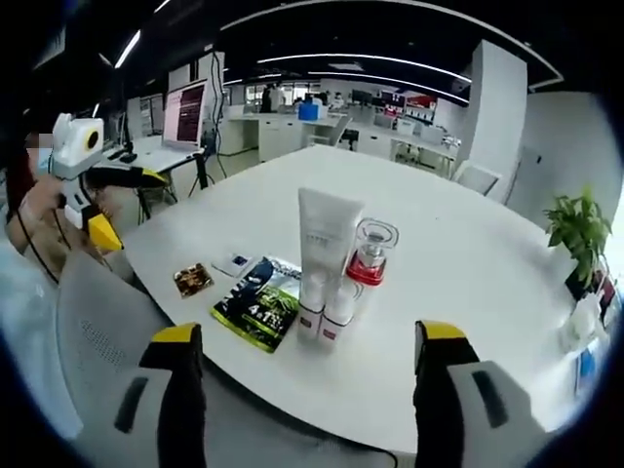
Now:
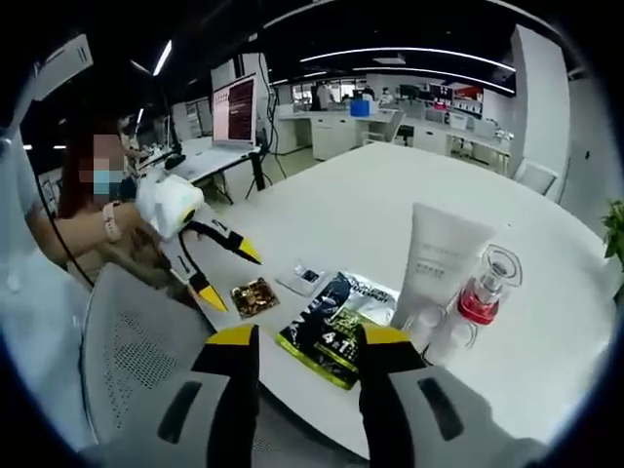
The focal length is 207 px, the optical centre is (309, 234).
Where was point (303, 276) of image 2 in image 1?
[234, 261]
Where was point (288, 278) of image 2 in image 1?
[221, 263]
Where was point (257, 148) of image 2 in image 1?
[202, 150]
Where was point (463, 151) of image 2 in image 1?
[409, 156]
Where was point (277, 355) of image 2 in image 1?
[213, 328]
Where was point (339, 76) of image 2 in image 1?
[294, 79]
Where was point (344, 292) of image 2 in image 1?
[268, 272]
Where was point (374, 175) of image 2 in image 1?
[308, 176]
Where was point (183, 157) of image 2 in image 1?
[134, 156]
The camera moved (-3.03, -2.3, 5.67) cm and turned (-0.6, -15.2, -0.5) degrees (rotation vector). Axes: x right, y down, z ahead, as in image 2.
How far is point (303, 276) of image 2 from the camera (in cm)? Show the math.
In image 1: (234, 261)
Lens distortion: small
With the camera's turn undone = (234, 261) rotated by (0.6, 15.2, 0.5) degrees = (292, 257)
Disparity in y = 257 - 276 = -19 px
Pixels from centre = 257 - 234 = 23 px
Depth = (focal length · move down - pixels from centre · move ahead) / disparity = (207 · (-2.3) - 23 · 5.67) / (-19) = (-476.1 - 130.41) / (-19) = -606.51 / (-19) = 31.9 cm
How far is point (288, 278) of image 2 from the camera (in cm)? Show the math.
In image 1: (221, 263)
Lens distortion: too large to triangulate
Depth by eye ≈ 32.8 cm
